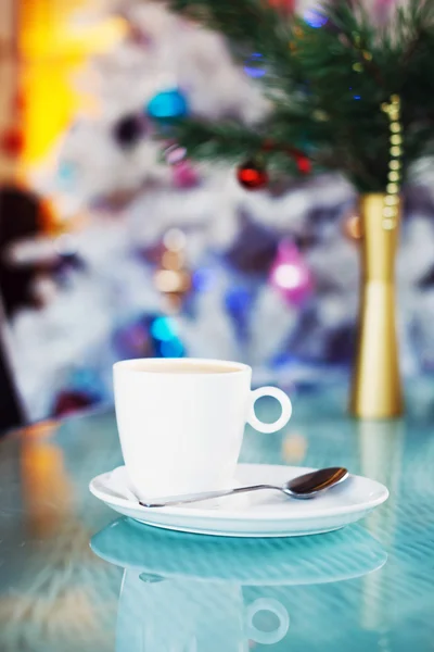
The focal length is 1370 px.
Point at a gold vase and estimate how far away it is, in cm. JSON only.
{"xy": [378, 317], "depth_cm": 113.9}
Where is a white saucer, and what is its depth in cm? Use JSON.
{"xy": [254, 508], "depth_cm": 73.6}
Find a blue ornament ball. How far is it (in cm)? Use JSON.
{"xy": [168, 105], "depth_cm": 207.3}
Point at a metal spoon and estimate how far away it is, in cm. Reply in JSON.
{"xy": [289, 488], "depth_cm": 75.9}
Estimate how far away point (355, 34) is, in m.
1.002
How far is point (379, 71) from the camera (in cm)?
102.8
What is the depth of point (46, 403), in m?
2.060
